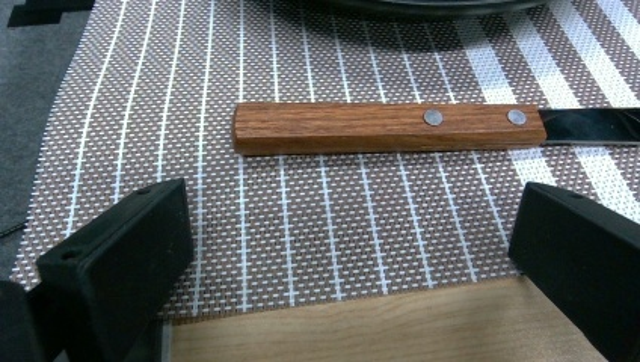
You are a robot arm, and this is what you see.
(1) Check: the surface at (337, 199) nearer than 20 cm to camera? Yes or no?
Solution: Yes.
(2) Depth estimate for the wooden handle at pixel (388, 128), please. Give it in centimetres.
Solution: 10.1 cm.
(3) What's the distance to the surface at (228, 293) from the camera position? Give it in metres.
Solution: 0.089 m.
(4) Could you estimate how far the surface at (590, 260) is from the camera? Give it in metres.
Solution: 0.063 m.
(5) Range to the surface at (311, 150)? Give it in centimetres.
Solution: 10.3 cm.
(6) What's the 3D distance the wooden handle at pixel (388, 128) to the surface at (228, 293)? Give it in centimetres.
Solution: 6.6 cm.
